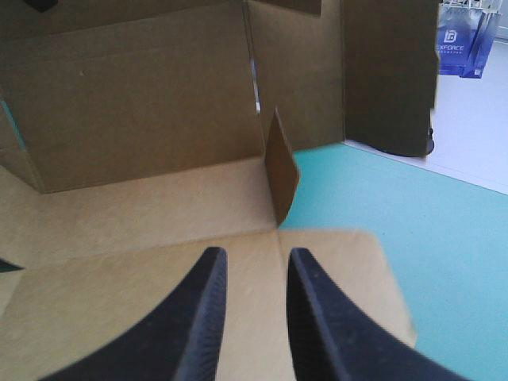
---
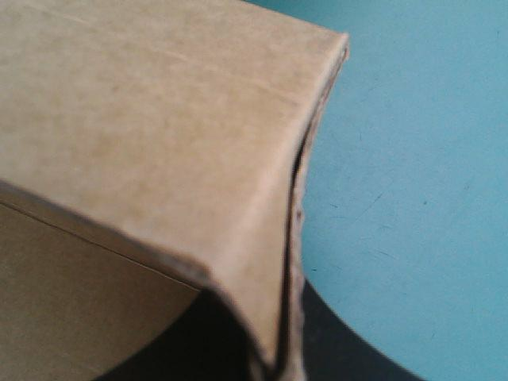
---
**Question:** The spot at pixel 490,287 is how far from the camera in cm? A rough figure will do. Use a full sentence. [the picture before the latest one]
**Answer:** The camera is separated from the spot at pixel 490,287 by 47 cm.

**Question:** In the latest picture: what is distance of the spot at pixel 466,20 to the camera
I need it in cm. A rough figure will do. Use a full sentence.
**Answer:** In camera coordinates, the spot at pixel 466,20 has a depth of 35 cm.

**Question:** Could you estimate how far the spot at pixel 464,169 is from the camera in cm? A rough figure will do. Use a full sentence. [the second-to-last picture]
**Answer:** The spot at pixel 464,169 has a depth from the camera of 72 cm.

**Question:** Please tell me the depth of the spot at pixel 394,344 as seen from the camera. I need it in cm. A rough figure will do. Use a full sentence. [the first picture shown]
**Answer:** The camera sees the spot at pixel 394,344 at a depth of 7 cm.

